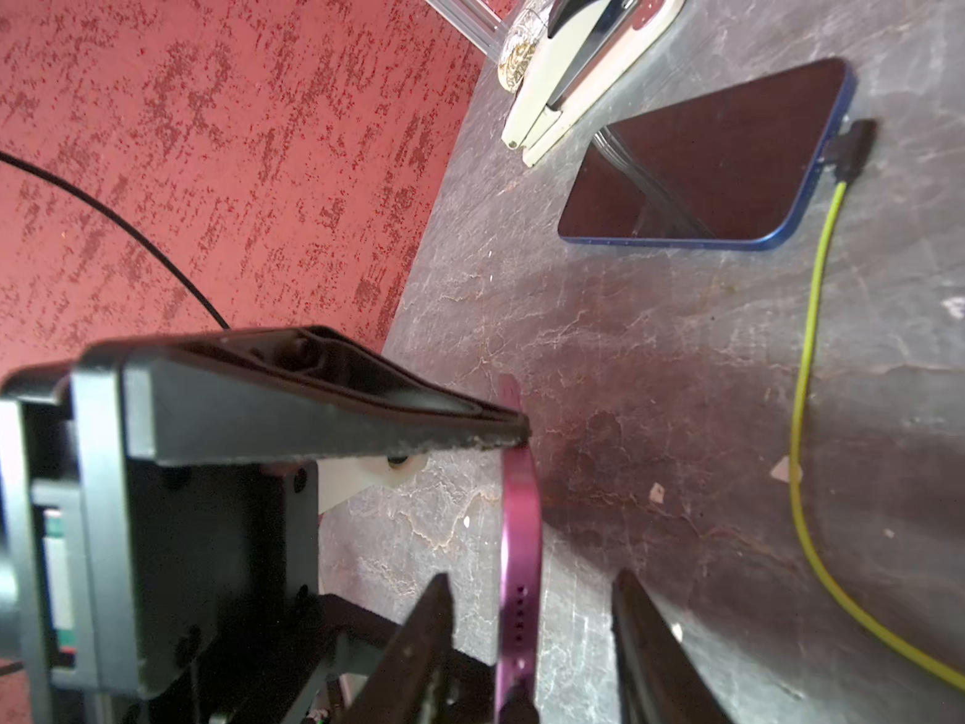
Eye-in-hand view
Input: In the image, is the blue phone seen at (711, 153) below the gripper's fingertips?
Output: No.
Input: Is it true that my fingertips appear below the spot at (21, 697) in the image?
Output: No.
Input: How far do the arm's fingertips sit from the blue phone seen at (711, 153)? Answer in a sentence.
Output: The separation between the fingertips and the blue phone seen at (711, 153) measures 186 millimeters.
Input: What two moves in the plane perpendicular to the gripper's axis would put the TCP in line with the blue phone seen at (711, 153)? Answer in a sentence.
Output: To line the gripper up with the blue phone seen at (711, 153) in its own frame, it should move 82 millimeters to the right and 83 millimeters up.
